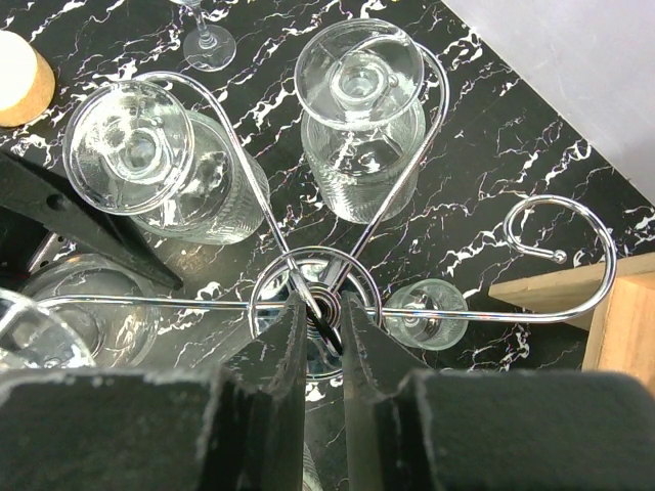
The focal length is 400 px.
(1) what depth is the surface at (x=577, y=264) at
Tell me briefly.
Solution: That's 0.522m.
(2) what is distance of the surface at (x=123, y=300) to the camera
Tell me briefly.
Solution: I'd estimate 0.227m.
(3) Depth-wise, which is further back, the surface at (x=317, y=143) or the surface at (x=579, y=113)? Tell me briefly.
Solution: The farther one is the surface at (x=579, y=113).
